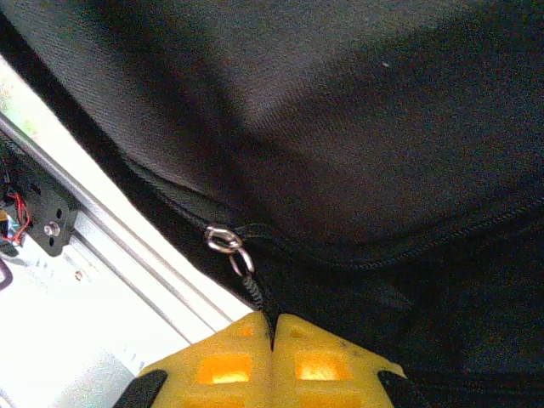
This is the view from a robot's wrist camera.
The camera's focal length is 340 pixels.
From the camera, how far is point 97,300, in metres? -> roughly 0.317 metres
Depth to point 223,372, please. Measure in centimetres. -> roughly 7.3 centimetres
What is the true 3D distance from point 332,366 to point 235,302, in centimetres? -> roughly 18.2 centimetres
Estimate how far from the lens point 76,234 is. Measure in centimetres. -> roughly 30.8 centimetres
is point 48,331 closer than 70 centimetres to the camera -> yes
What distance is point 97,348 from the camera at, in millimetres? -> roughly 338 millimetres
